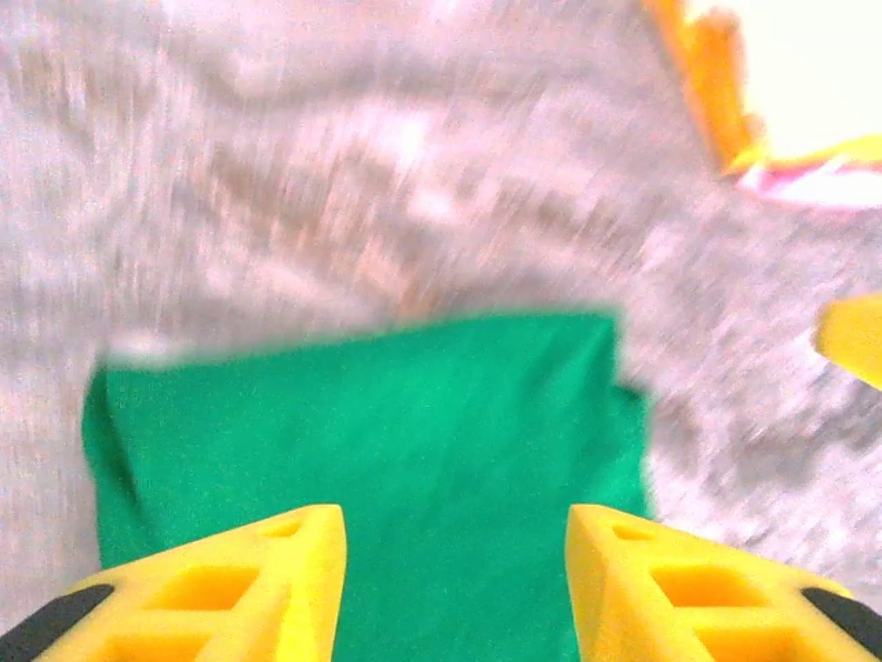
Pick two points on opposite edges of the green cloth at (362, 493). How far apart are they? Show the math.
Actual size ≈ 23.0 cm
Edge pixels: (98, 502), (642, 484)
Size in the image = sqrt((642 - 98)^2 + (502 - 484)^2) = 544 px
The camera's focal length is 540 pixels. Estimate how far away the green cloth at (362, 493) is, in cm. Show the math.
Depth = focal length * actual size / size in the image = 540 * 23.0 / 544 = 22.8 cm
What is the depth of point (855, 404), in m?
0.426
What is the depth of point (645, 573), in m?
0.067
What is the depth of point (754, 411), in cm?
36.7
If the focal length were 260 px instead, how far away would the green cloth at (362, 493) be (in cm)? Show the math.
Depth = focal length * actual size / size in the image = 260 * 23.0 / 544 = 11.0 cm
